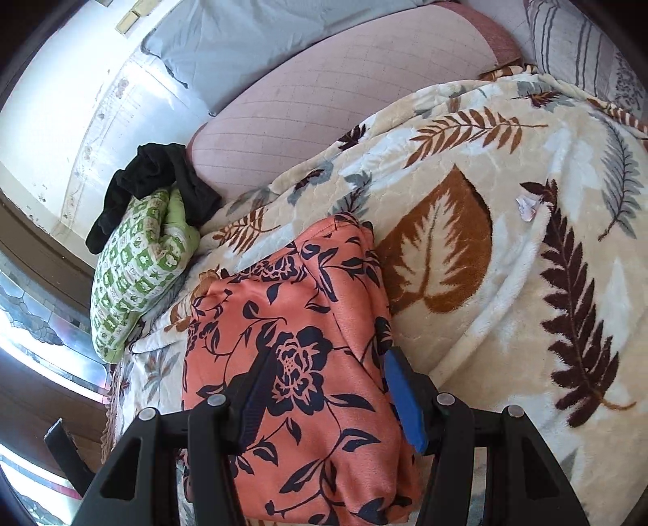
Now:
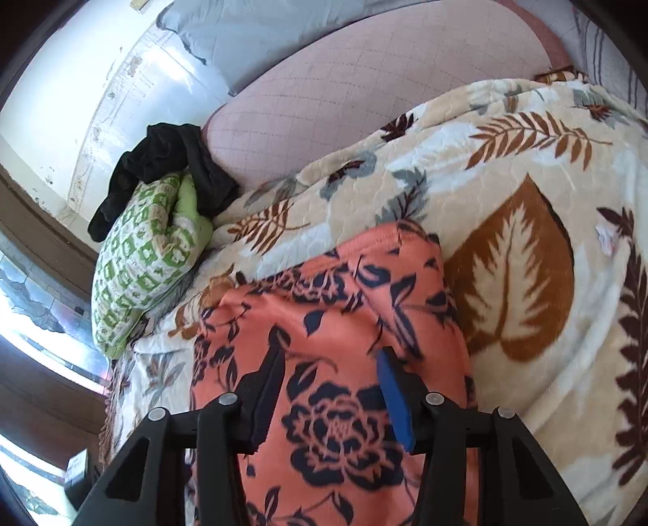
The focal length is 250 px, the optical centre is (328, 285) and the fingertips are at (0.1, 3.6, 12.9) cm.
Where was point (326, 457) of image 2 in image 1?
[284, 391]
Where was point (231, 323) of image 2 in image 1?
[217, 307]
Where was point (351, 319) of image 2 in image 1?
[298, 286]
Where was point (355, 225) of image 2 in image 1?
[312, 222]
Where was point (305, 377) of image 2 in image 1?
[268, 333]
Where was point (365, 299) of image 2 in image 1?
[306, 270]
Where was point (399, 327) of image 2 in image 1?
[325, 284]
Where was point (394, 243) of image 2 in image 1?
[331, 230]
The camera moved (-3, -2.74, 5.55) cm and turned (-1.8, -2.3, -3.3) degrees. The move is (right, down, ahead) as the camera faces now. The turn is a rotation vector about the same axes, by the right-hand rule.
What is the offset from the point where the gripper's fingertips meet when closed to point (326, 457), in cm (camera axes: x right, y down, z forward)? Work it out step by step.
Same point in image 1: (284, 391)
Lens distortion: too large to triangulate
Depth by eye ≈ 11.4 cm
Right of the camera ≈ -0.1 cm
Down from the camera ≈ 9.5 cm
Offset = (right, down, depth) - fingertips = (-0.1, 9.5, 11.4) - (0.1, 3.6, 12.9) = (-0.2, 5.9, -1.5) cm
Is that point where the fingertips would close? no
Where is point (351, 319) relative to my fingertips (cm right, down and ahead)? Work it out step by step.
Same point in image 1: (298, 286)
Lens distortion: small
Corrected for the turn = (298, 286) rotated by (1.8, 2.3, 3.3) degrees = (308, 277)
Disparity in x = 308 - 351 = -43 px
Pixels from centre = 308 - 328 = -20 px
Depth = (focal length · move right - pixels from centre · move ahead) / disparity = (250 · (-3) - (-20) · 5.55) / (-43) = (-750 - (-111)) / (-43) = -639 / (-43) = 14.9 cm
Right of the camera = (x - centre x) · depth / focal length = (351 - 328) · 14.9 / 250 = 1.4 cm
Down from the camera = (y - centre y) · depth / focal length = (319 - 285) · 14.9 / 250 = 2.0 cm
Offset = (right, down, depth) - fingertips = (1.4, 2.0, 14.9) - (0.1, 3.6, 12.9) = (1.3, -1.6, 2.0) cm
Is that point where the fingertips would close? no
